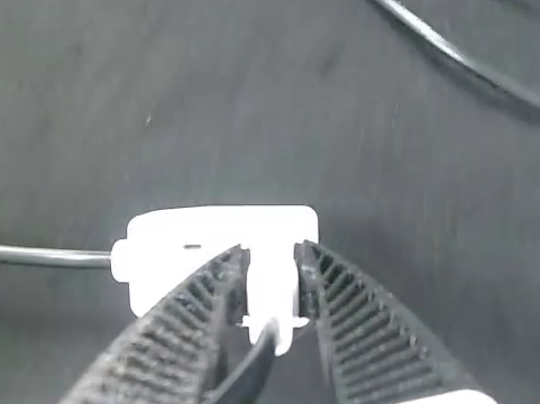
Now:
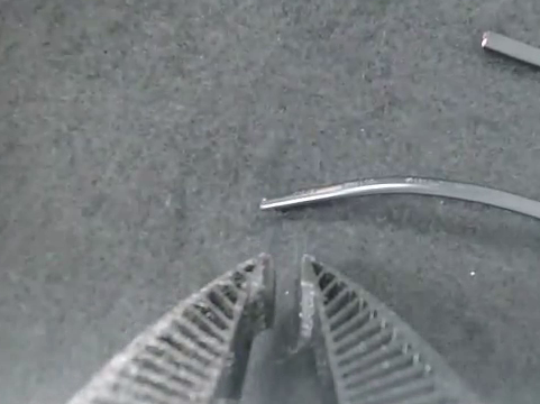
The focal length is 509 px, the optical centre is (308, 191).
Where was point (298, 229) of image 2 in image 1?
out of view
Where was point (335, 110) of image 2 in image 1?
out of view
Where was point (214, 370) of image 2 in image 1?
moved
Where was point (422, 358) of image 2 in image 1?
moved
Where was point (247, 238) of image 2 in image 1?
out of view
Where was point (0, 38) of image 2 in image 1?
out of view
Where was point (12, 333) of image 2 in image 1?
out of view
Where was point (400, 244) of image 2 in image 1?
out of view
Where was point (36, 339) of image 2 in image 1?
out of view
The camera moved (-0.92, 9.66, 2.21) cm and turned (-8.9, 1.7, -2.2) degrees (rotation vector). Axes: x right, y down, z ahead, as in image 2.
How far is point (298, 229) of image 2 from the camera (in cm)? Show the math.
In image 1: out of view, so can't triangulate
Depth ≈ 14.5 cm
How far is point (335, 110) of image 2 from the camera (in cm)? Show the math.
In image 1: out of view, so can't triangulate
Depth ≈ 15.0 cm
